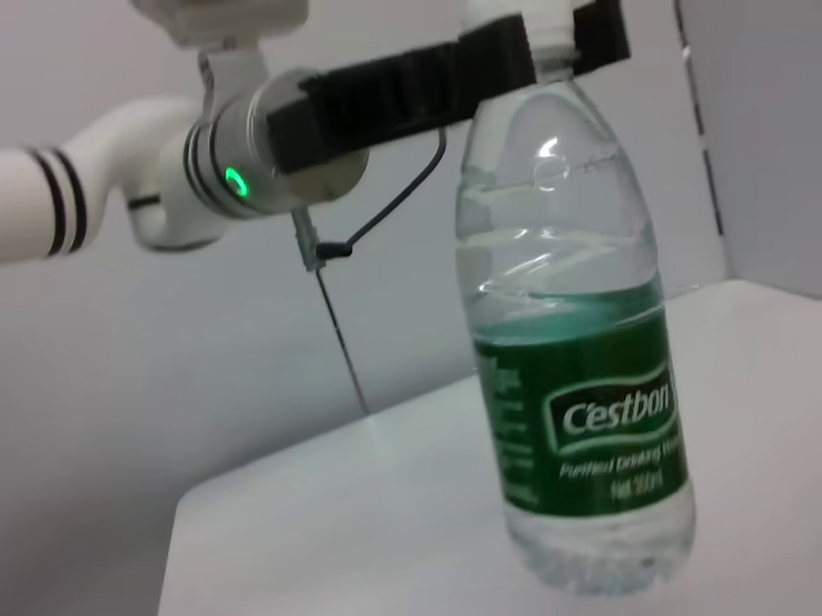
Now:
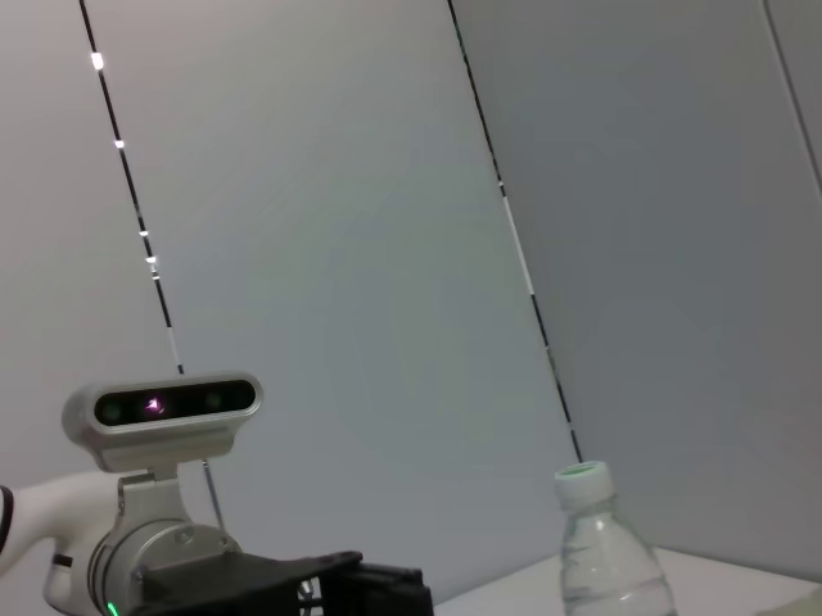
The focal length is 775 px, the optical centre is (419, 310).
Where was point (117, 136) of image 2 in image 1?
out of view
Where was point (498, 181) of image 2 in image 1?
out of view
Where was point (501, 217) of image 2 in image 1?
out of view
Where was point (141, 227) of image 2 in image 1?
out of view
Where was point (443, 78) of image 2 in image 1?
out of view
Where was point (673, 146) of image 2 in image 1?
out of view
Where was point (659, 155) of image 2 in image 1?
out of view
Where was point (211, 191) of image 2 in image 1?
out of view
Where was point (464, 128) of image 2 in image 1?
out of view
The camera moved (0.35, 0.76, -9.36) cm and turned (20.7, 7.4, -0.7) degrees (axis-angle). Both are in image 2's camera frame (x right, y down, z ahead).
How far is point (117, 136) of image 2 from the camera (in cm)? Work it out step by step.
Same point in image 1: out of view, so can't triangulate
Depth by eye ≈ 81.0 cm
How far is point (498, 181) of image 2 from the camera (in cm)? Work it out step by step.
Same point in image 1: out of view, so can't triangulate
Depth by eye ≈ 92.1 cm
